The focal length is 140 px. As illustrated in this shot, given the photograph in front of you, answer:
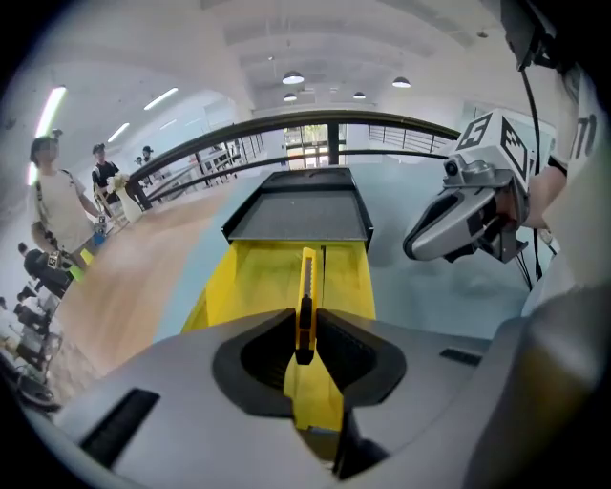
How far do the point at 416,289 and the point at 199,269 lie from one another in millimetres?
372

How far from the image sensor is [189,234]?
1.097 feet

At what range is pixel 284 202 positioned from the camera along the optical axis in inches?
9.93

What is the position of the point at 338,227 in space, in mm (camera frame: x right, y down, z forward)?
(44, -19, 185)

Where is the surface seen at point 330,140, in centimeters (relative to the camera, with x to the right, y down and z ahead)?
(13.9, -55.3, 68.2)

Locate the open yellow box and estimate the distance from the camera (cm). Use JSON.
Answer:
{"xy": [239, 278], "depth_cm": 20.9}

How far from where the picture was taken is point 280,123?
23.28 inches

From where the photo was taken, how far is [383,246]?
0.785 feet

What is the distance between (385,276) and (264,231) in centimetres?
18.8

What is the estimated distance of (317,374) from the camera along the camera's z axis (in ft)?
0.370

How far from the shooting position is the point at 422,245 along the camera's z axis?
4.30 inches

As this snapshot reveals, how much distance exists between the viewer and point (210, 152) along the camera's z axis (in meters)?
2.713

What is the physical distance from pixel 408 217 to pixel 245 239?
350 mm

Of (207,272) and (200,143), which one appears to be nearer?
(207,272)

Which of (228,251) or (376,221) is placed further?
(376,221)

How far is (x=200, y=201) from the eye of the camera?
1.676 feet

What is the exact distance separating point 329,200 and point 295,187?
0.267 feet
